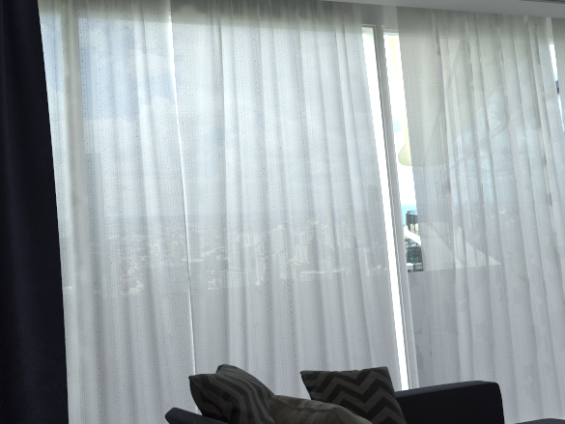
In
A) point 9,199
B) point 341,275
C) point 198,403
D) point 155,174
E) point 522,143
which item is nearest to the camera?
point 198,403

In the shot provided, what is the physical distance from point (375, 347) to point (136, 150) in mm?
1620

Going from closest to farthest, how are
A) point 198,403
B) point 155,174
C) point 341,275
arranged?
1. point 198,403
2. point 155,174
3. point 341,275

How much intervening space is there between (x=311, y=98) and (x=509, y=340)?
1761mm

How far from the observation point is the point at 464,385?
3.97 m

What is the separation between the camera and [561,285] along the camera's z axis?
4.92 meters

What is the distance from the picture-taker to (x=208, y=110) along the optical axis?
14.4 ft

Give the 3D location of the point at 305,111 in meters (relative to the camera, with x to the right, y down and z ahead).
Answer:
(0.12, -0.53, 4.52)

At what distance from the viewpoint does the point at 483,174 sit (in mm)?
4896

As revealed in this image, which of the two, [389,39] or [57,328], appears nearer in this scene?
[57,328]

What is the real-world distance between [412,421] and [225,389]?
43.8 inches

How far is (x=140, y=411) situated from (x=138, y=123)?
4.47 ft

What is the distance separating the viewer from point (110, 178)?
13.7 feet

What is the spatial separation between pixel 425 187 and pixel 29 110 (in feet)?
6.89

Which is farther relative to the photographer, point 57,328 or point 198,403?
point 57,328

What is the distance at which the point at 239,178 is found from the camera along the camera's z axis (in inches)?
172

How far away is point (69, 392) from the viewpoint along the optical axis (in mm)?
3968

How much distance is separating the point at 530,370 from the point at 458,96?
1.63m

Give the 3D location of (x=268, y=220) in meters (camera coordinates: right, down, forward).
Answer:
(-0.07, 0.04, 4.36)

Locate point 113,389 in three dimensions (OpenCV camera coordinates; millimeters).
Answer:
(-775, 818, 4057)

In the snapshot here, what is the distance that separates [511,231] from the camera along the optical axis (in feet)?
16.1

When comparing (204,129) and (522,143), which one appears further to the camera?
(522,143)

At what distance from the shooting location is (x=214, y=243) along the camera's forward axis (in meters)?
4.29
